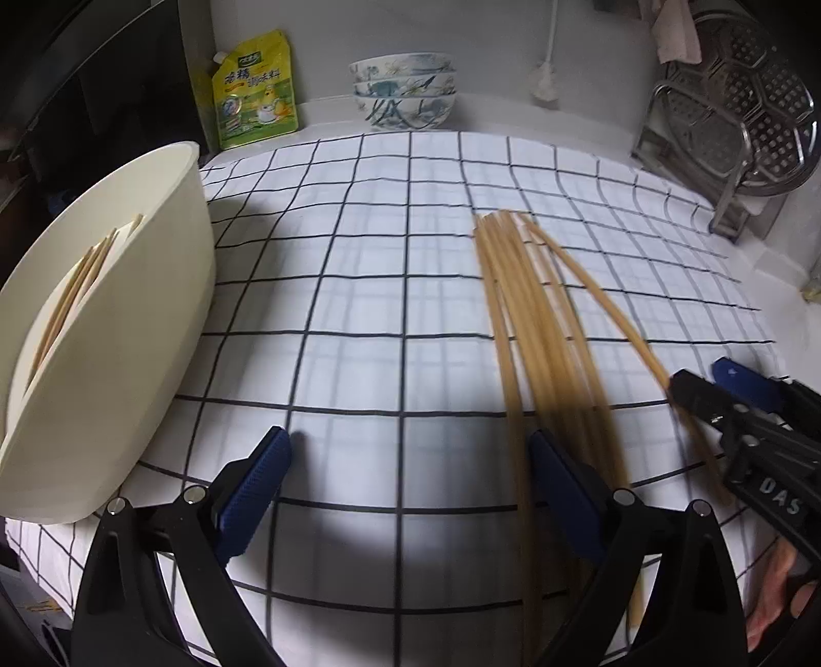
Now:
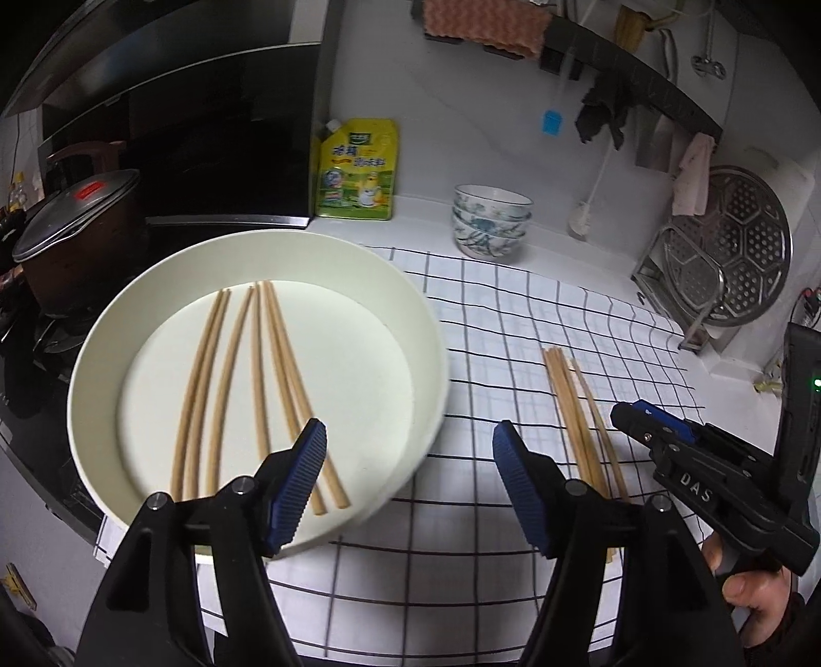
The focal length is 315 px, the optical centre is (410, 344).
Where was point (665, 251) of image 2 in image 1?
[666, 115]
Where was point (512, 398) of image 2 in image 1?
[398, 292]
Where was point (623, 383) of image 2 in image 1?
[633, 264]
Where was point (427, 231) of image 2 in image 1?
[341, 128]
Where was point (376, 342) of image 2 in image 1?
hidden
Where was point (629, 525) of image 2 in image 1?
on the gripper
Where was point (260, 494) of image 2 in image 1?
on the gripper
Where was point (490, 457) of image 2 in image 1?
[325, 403]
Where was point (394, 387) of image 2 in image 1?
hidden
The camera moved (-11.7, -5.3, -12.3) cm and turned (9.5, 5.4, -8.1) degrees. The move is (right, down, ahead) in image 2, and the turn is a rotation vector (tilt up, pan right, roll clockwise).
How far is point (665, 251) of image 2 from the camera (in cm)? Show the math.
Same point in image 1: (666, 115)
Lens distortion: too large to triangulate
Depth by eye ≈ 46.0 cm
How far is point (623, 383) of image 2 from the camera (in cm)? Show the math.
Same point in image 1: (633, 264)
Lens distortion: too large to triangulate
Depth by eye ≈ 33.0 cm
